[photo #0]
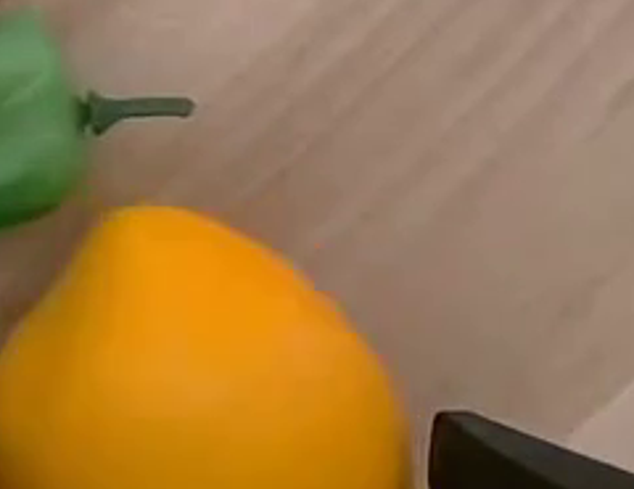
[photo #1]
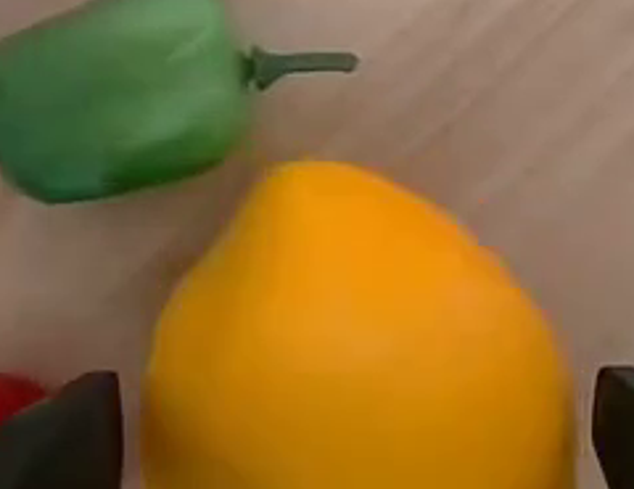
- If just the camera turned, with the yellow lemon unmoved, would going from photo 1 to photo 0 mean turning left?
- No.
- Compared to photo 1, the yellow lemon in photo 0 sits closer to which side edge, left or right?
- Left.
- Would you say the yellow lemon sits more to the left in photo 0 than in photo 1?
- Yes.
